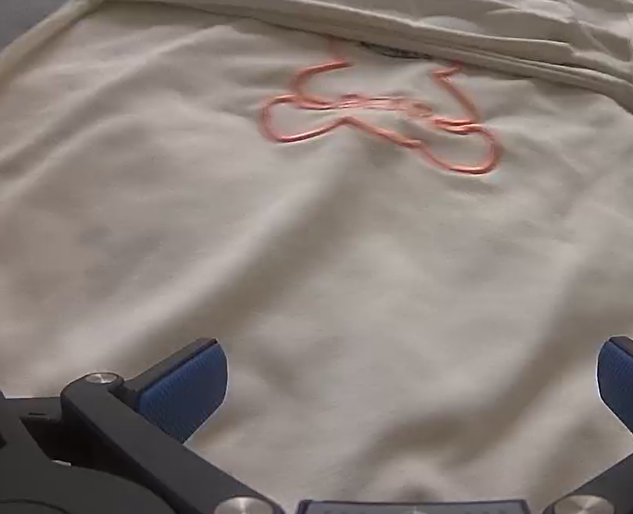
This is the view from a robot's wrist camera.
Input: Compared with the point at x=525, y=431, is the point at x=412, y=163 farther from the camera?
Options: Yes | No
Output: Yes
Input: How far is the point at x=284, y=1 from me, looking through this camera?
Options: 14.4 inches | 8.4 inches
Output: 14.4 inches
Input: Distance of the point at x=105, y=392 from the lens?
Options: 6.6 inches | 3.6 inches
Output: 3.6 inches
